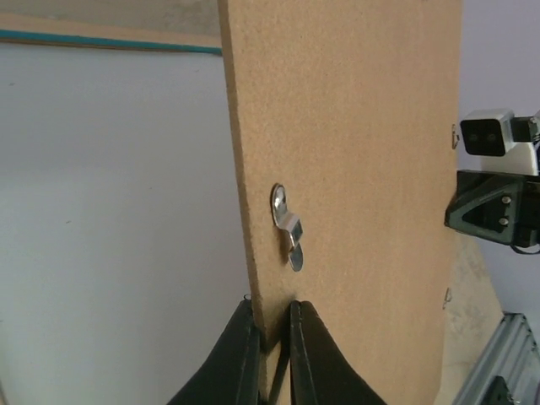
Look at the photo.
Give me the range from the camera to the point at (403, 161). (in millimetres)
181 millimetres
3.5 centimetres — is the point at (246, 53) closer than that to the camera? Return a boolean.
false
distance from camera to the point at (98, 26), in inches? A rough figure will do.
12 inches
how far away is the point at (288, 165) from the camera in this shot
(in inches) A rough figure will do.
4 inches
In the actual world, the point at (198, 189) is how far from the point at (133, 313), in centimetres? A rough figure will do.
12 centimetres
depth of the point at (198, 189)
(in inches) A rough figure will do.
12 inches
